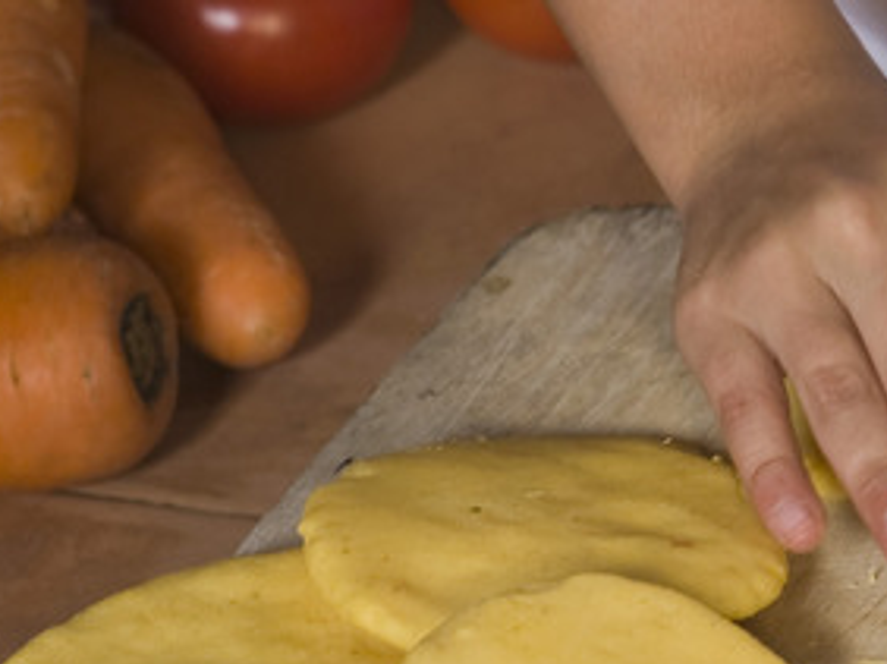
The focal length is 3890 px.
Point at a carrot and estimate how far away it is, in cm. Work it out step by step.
Pixel: (187, 206)
Edge pixels: (89, 45), (275, 357)
Apparent span = √((275 − 89)² + (357 − 45)²) = 363 px
Real span ≈ 13.2 cm
Distance from the camera = focal length × real span / apparent span = 3890 × 13.2 / 363 = 141.5 cm
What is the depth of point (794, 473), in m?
1.07
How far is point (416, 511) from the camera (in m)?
1.09
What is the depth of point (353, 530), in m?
1.08
